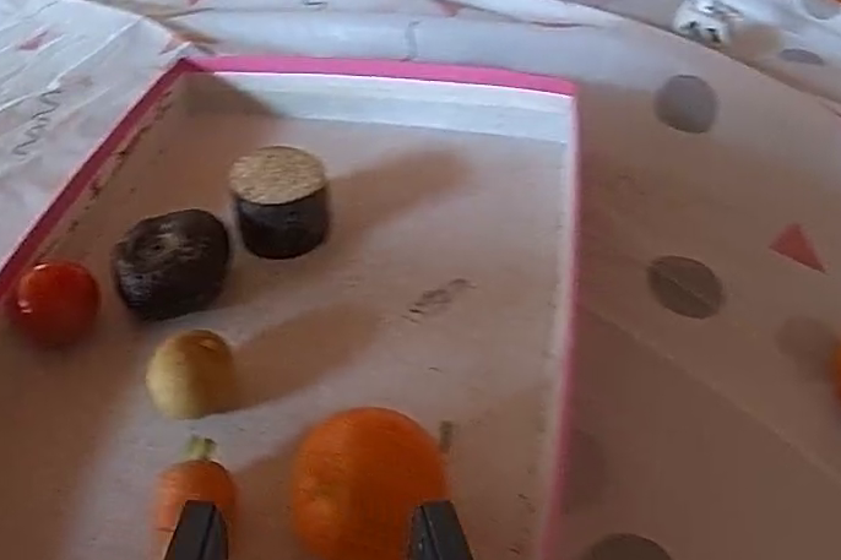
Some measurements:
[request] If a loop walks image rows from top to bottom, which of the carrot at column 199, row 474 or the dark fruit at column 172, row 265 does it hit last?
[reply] the carrot
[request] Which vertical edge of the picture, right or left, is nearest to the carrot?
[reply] left
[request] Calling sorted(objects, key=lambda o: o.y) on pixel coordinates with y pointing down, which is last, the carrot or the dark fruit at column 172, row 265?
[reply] the carrot
